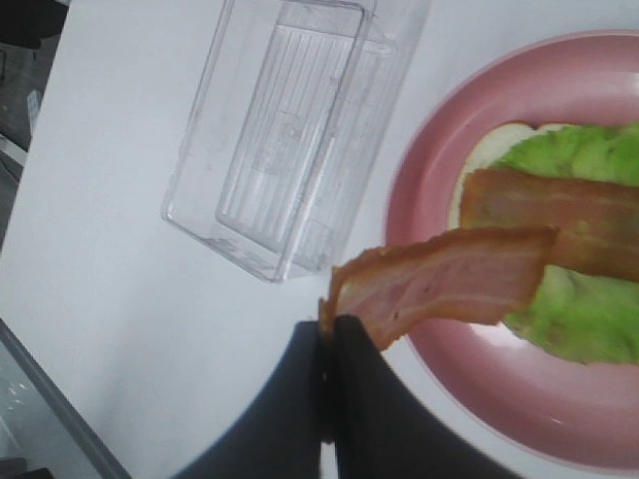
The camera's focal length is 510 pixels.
Q: Tell me the distance between the spot at column 573, row 386 and the spot at column 399, row 202. (Unit: cm)
A: 13.2 cm.
Q: distance the spot at column 453, row 139 and the spot at column 186, row 455
(Unit: cm)
A: 33.4 cm.
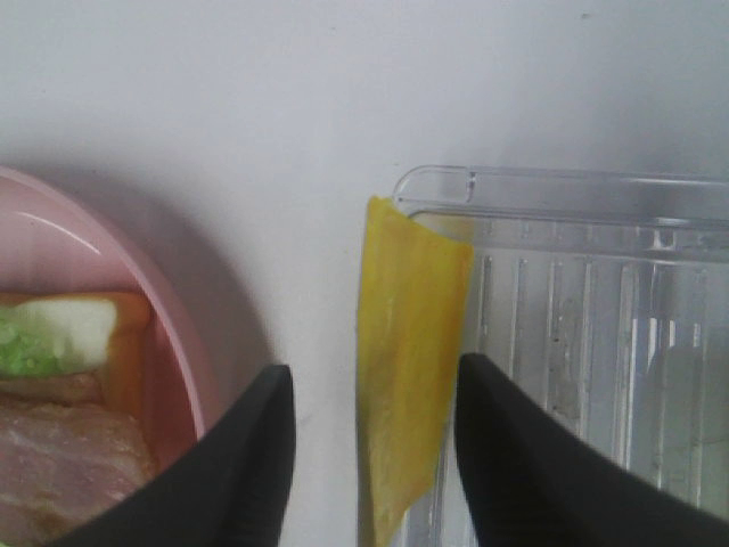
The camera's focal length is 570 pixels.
Q: Tell me the distance between the spot at column 598, row 190 and the spot at column 681, row 344. (Unit: cm)
A: 5.3 cm.
Q: distance the spot at column 347, row 31 and the spot at column 445, row 425
(Unit: cm)
A: 13.7 cm.
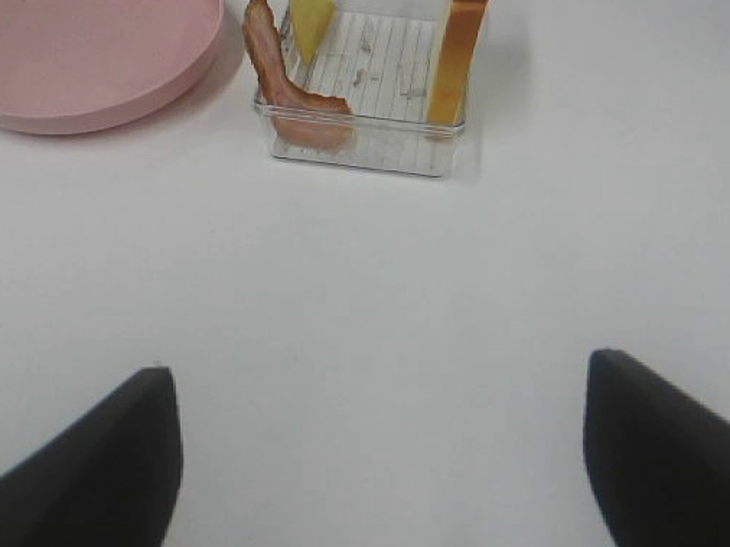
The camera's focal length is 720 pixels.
Q: Tell me the distance between the spot at column 36, row 3 and the spot at column 518, row 514. (Unit: cm)
A: 49.5 cm.
Q: distance the spot at column 26, row 272 and the spot at column 335, row 442
(Unit: cm)
A: 20.3 cm.
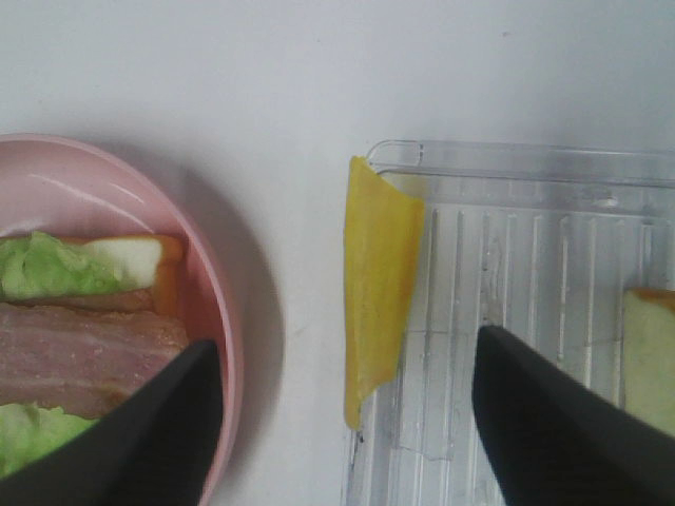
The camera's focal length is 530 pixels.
Q: Tell me the distance between the spot at column 117, row 56 and the spot at column 85, row 100. (Unit: cm)
A: 2.7 cm.
Q: distance the spot at column 319, row 102 and the spot at column 91, row 318
(Unit: cm)
A: 13.5 cm.
